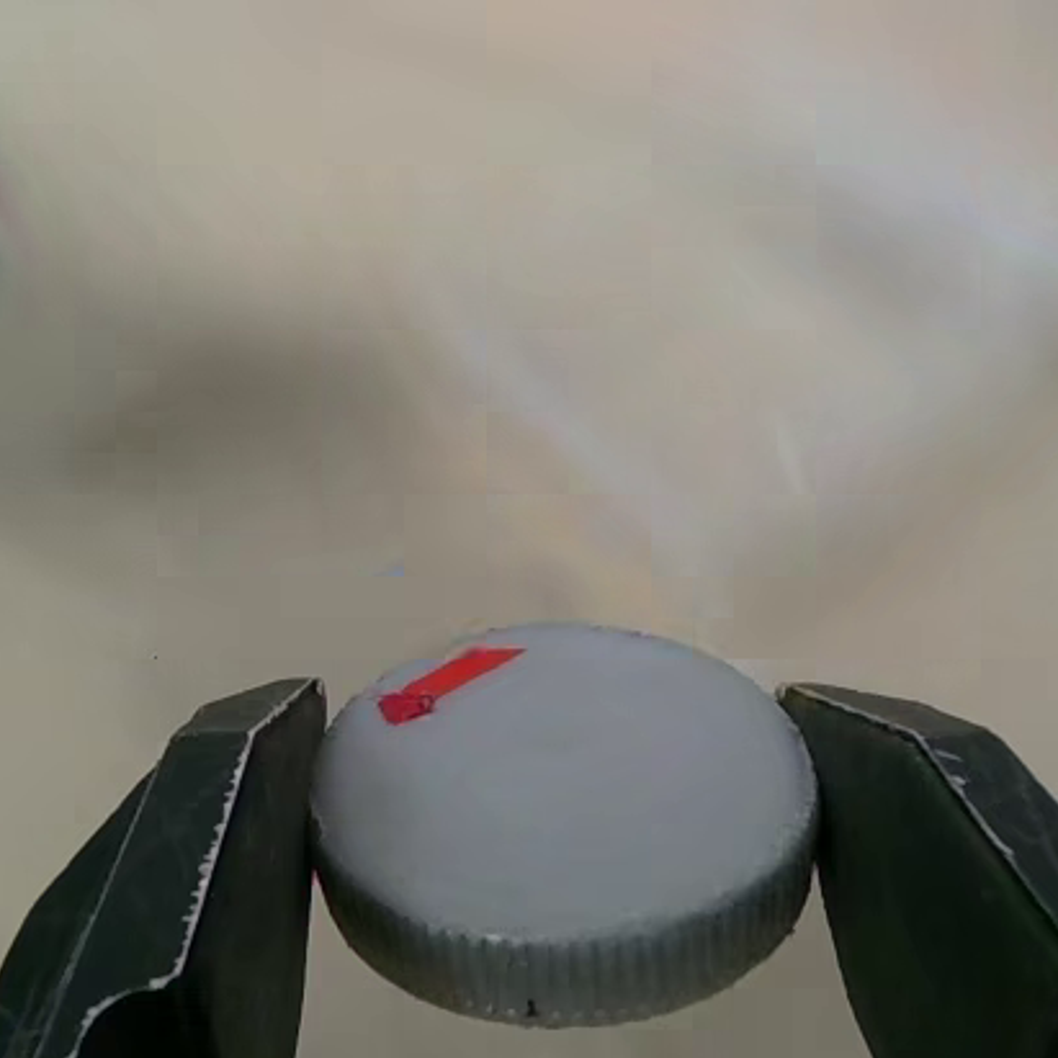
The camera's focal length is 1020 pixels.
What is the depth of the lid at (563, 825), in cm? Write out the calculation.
Physical size ≈ 4.3 cm
Opposite edges: (315, 825), (814, 825)
Size in the image = 814 − 315 = 499 px
Distance = focal length × physical size ÷ size in the image = 1020 × 4.3 ÷ 499 = 8.8 cm
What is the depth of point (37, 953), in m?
0.062
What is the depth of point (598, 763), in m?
0.092
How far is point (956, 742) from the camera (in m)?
0.075
